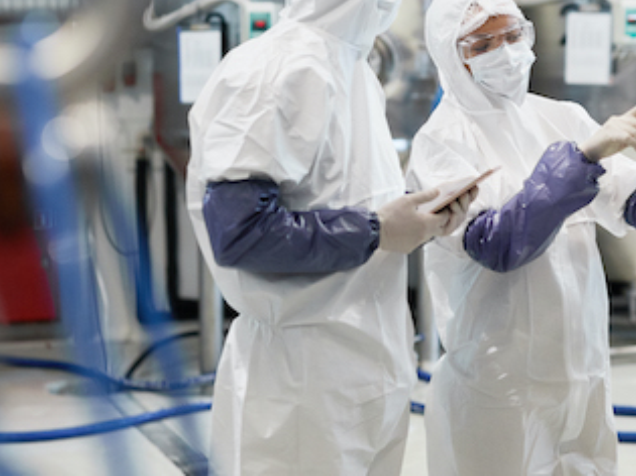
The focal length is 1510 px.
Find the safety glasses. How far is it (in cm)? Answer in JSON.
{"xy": [495, 39], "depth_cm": 354.2}
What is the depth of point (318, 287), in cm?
304.0
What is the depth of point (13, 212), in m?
2.109
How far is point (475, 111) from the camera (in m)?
3.599
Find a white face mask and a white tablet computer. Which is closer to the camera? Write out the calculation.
White face mask: at (503, 69), depth ~ 352.5 cm
White tablet computer: at (453, 192), depth ~ 306.7 cm
Compare the depths: 306.7 < 352.5
Closer: white tablet computer
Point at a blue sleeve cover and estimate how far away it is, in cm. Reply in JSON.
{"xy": [283, 230], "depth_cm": 292.6}
